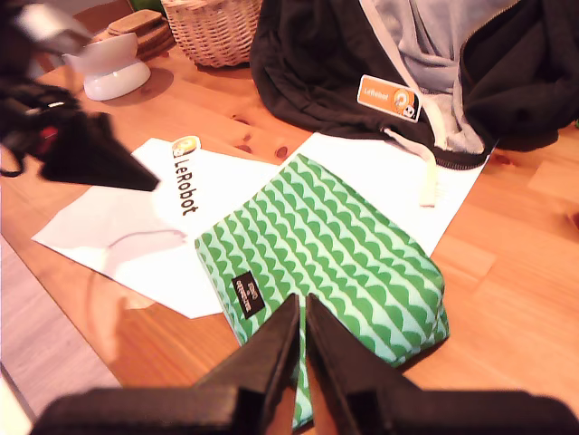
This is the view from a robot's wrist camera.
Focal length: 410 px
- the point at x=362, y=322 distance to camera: 26.7 cm
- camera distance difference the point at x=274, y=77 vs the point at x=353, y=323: 31.4 cm
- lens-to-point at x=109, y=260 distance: 43.7 cm
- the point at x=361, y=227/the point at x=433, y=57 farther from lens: the point at x=433, y=57
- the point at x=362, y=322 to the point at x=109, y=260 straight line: 29.6 cm
